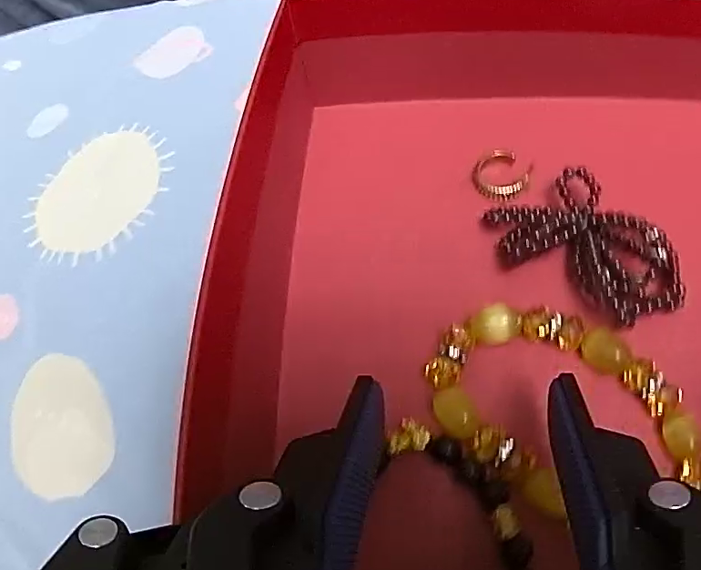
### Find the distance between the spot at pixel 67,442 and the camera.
15.7cm.

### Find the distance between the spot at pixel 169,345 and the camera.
16.7cm.

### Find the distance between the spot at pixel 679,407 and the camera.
12.6cm.

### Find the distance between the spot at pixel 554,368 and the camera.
14.1cm.

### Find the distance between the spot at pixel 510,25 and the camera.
16.0cm.

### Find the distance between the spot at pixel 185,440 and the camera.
9.8cm.

